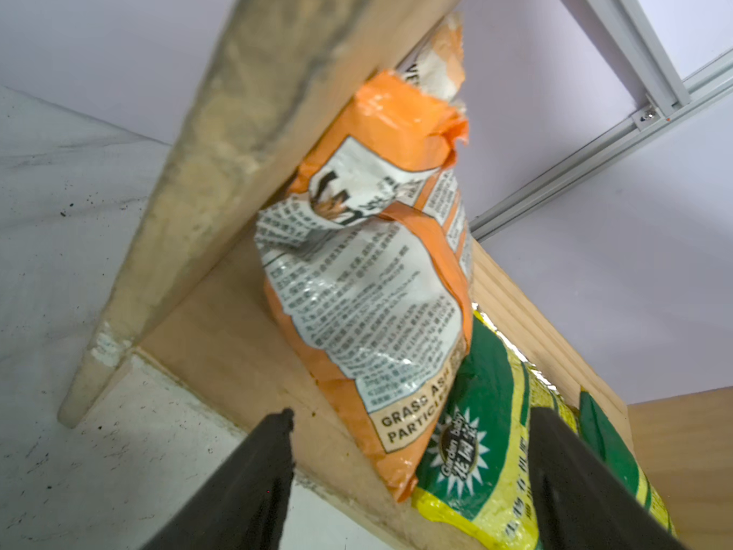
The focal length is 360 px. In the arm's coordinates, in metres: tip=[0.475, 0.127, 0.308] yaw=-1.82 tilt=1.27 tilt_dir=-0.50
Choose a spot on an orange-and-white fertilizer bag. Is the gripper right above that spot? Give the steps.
Orange-and-white fertilizer bag: at (371, 286)
Where the gripper would land: (163, 511)
Gap right in the picture ≈ -0.004 m
Gap up in the picture ≈ 0.048 m
Picture right, in the arm's axes = (cos(yaw), sin(yaw)) = (cos(-1.82), sin(-1.82)) = (-0.247, -0.969)
Picture up, in the arm's axes = (-sin(yaw), cos(yaw)) = (0.969, -0.247)
Move = gap right × picture right + gap up × picture up = -0.004 × (-0.247, -0.969) + 0.048 × (0.969, -0.247) = (0.048, -0.008) m
Target = tip + move = (0.475, 0.127) + (0.048, -0.008) = (0.523, 0.119) m
Length of the move = √(0.048² + (-0.008)²) = 0.049 m
Lined up (within 0.02 m)? 0.049 ≥ 0.02, so no
